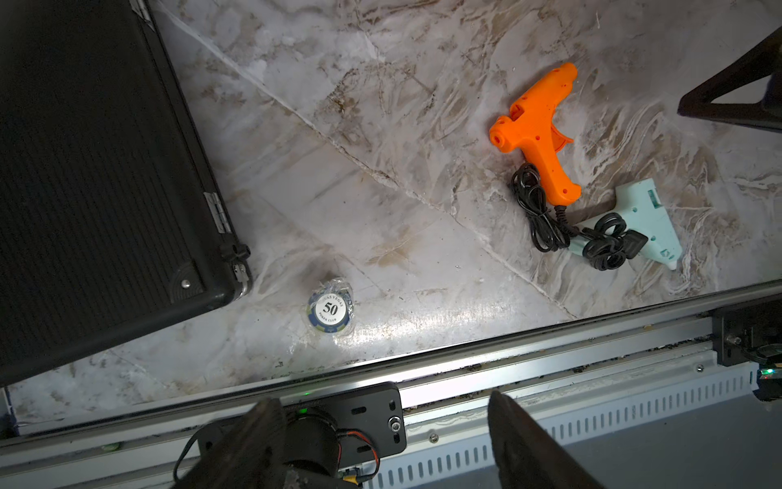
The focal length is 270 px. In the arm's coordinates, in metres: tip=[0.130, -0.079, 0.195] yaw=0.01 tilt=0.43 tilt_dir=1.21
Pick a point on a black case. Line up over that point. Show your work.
Black case: at (118, 226)
Going straight down, the gripper lands at: (356, 294)
Error right in the picture ≈ -0.167 m
Error up in the picture ≈ 0.065 m
Picture right, in the arm's axes = (cos(yaw), sin(yaw)) = (cos(0.01), sin(0.01)) = (1.000, 0.010)
Picture up, in the arm's axes = (-sin(yaw), cos(yaw)) = (-0.010, 1.000)
Move = error right * picture right + error up * picture up = -0.167 * (1.000, 0.010) + 0.065 * (-0.010, 1.000) = (-0.168, 0.063) m
Target = tip + move = (0.130, -0.079) + (-0.168, 0.063) = (-0.038, -0.016) m
Length of the move = sqrt((-0.168)^2 + 0.063^2) = 0.179 m
Already lined up (within 0.02 m)? 0.179 >= 0.02, so no
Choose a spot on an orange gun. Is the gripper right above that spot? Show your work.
Orange gun: at (528, 131)
Going straight down, the gripper lands at: (356, 294)
Error right in the picture ≈ 0.169 m
Error up in the picture ≈ 0.151 m
Picture right, in the arm's axes = (cos(yaw), sin(yaw)) = (cos(0.01), sin(0.01)) = (1.000, 0.010)
Picture up, in the arm's axes = (-sin(yaw), cos(yaw)) = (-0.010, 1.000)
Move = error right * picture right + error up * picture up = 0.169 * (1.000, 0.010) + 0.151 * (-0.010, 1.000) = (0.167, 0.153) m
Target = tip + move = (0.130, -0.079) + (0.167, 0.153) = (0.297, 0.074) m
Length of the move = sqrt(0.167^2 + 0.153^2) = 0.226 m
Lined up (within 0.02 m)? 0.226 >= 0.02, so no
